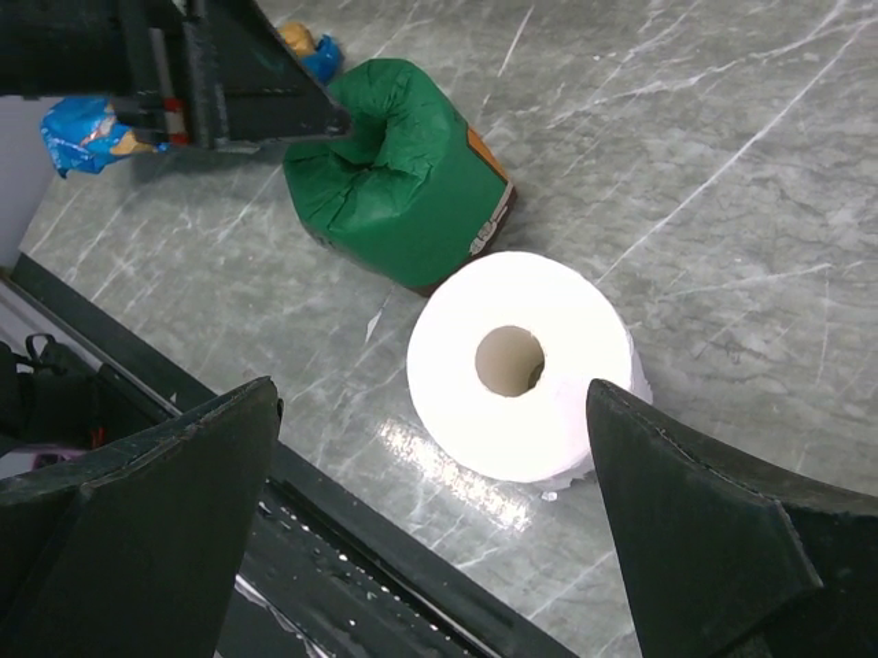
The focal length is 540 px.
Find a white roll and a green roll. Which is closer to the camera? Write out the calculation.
White roll: pixel (513, 336), depth ~ 26.2 cm
Green roll: pixel (409, 198), depth ~ 28.9 cm
Depths: 26.2 < 28.9
Answer: white roll
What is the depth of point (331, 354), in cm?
42.3
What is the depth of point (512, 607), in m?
0.33
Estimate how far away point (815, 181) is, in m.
0.31
